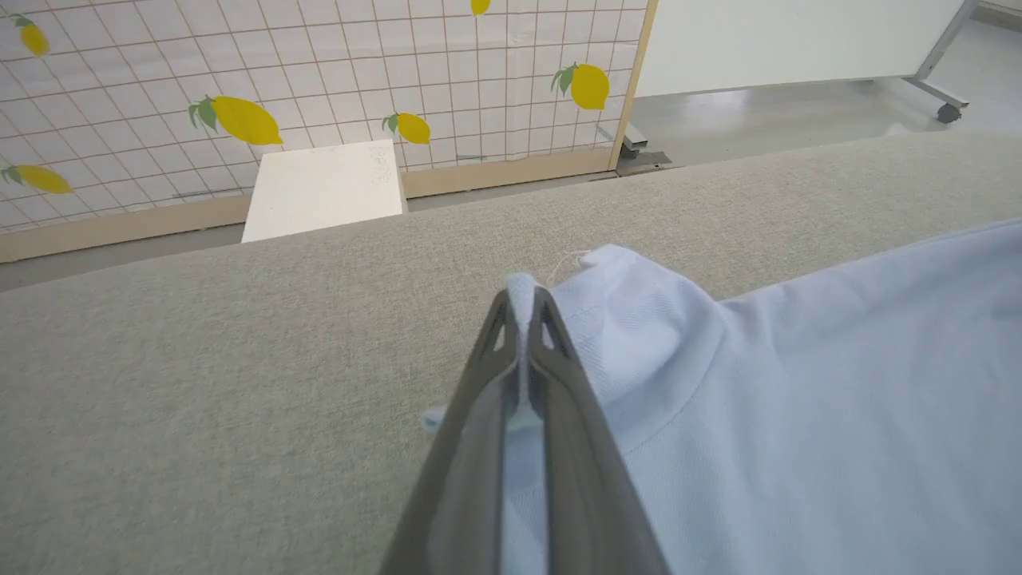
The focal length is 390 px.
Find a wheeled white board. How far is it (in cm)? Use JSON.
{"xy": [798, 41], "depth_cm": 96.9}
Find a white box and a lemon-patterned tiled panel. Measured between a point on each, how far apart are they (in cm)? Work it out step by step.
White box: pixel (322, 188), depth ≈ 61.4 cm
Lemon-patterned tiled panel: pixel (320, 73), depth ≈ 59.1 cm
Difference in the image plane ≈ 17.4 cm
Depth difference = 61.4 − 59.1 = 2.3 cm
Distance = √(difference in the image plane² + depth difference²) = √(17.4² + 2.3²) = 17.6 cm
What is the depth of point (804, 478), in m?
0.143
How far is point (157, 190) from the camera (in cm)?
65.9
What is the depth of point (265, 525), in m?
0.134
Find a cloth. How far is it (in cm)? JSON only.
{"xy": [798, 399], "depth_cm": 16.3}
